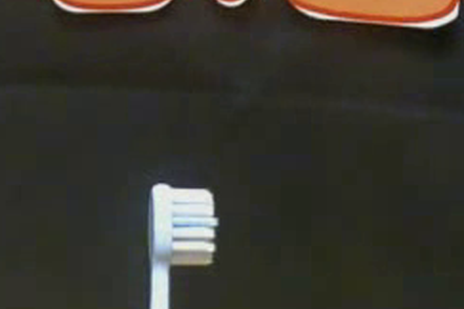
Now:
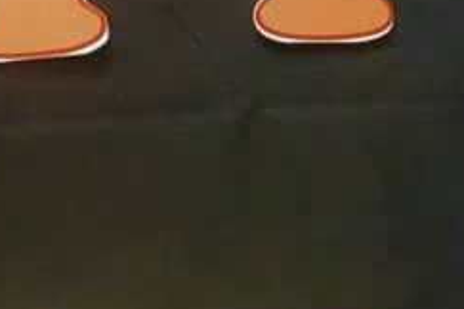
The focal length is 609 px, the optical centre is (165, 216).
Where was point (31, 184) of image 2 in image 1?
[331, 171]
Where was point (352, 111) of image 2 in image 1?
out of view
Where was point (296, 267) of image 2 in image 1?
out of view
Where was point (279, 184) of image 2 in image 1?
out of view
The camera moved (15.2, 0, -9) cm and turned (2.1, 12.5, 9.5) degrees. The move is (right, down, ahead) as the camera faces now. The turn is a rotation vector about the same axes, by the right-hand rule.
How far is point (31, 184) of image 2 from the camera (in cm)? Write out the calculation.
In image 1: (331, 171)
Lens distortion: too large to triangulate
Depth ≈ 58.6 cm
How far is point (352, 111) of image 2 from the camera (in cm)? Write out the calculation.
In image 1: out of view, so can't triangulate
Depth ≈ 56.9 cm
